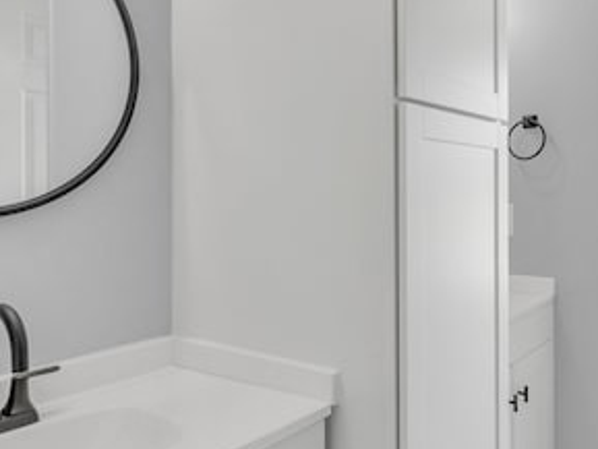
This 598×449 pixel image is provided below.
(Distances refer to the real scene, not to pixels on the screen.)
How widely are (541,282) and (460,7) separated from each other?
51.5 inches

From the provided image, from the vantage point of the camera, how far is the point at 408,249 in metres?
1.12

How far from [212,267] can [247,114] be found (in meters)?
0.37

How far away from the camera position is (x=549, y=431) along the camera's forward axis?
2.16 metres

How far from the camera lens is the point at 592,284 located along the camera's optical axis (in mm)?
2097

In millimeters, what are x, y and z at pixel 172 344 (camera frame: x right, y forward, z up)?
(-298, 1583, -298)

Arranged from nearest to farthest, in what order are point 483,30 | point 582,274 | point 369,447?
point 369,447 → point 483,30 → point 582,274

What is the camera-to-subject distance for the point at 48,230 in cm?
141

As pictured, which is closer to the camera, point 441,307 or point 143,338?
point 441,307

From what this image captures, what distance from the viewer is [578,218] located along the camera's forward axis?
2.14 meters

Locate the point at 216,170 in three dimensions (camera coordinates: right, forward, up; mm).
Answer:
(-181, 1470, 127)

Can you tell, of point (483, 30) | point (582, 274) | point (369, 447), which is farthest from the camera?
point (582, 274)

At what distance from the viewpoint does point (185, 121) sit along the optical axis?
1558mm

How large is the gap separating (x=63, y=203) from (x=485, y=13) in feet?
3.47

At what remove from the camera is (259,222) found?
1.36 metres

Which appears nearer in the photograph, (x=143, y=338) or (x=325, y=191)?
(x=325, y=191)

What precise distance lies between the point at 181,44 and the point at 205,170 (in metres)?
0.33

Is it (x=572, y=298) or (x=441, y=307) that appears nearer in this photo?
(x=441, y=307)

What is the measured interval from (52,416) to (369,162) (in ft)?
2.59

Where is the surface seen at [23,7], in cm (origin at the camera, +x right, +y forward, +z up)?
(-55, 136, 45)

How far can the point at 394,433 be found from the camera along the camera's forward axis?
1.14 m

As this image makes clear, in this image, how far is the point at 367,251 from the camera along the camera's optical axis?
1148mm

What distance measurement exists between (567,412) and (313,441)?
1.42 metres
